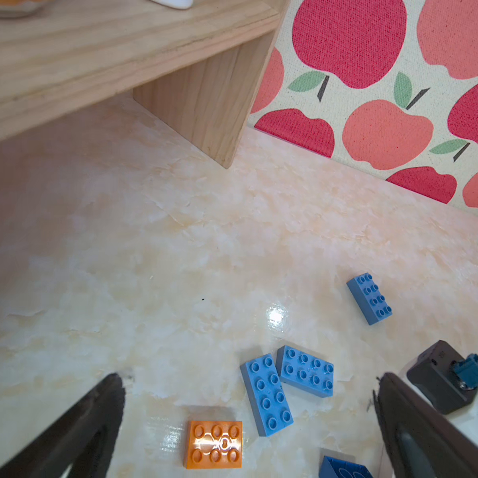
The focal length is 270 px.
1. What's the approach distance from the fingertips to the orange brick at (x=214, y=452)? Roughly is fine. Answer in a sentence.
Counting only the direction the gripper points, the orange brick at (x=214, y=452) is ahead of the jaw tips by 6 cm.
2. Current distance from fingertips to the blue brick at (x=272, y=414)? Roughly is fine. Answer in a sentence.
The blue brick at (x=272, y=414) is located 20 cm from the end effector's fingertips.
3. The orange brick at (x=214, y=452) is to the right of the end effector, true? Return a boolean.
false
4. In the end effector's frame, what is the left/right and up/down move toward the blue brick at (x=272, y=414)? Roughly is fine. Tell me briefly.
Shift 2 cm to the right and 18 cm down.
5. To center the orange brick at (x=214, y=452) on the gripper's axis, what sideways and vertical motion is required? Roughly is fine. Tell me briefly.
It's 3 cm to the left and 17 cm down.
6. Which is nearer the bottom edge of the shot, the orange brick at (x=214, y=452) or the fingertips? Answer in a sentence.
The orange brick at (x=214, y=452) is closer to the bottom edge than the fingertips.
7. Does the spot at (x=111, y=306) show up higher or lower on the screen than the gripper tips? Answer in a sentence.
In the shot, the spot at (x=111, y=306) appears higher than the gripper tips.
